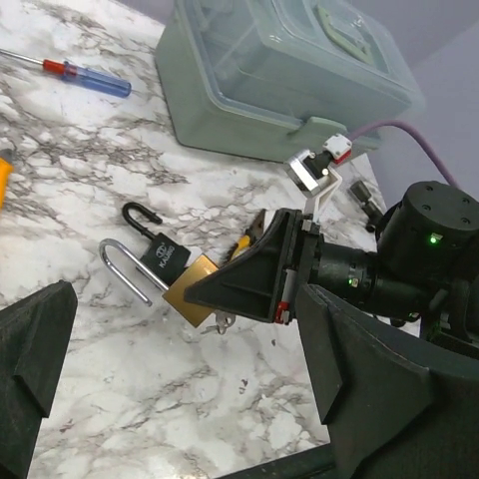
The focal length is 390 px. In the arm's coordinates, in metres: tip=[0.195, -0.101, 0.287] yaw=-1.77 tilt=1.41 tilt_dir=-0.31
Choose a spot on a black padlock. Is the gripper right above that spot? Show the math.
Black padlock: at (165, 256)
Going straight down, the gripper lands at: (27, 389)
Offset right in the picture ≈ 0.119 m
Offset up in the picture ≈ 0.156 m
Picture right, in the arm's axes = (cos(yaw), sin(yaw)) = (cos(-1.77), sin(-1.77)) = (-0.198, -0.980)
Picture up, in the arm's axes = (-sin(yaw), cos(yaw)) = (0.980, -0.198)
Move = offset right * picture right + offset up * picture up = 0.119 * (-0.198, -0.980) + 0.156 * (0.980, -0.198) = (0.129, -0.148) m
Target = tip + move = (0.195, -0.101) + (0.129, -0.148) = (0.324, -0.249) m
Length of the move = sqrt(0.129^2 + (-0.148)^2) = 0.196 m
Lined up (within 0.02 m)? 0.196 >= 0.02, so no
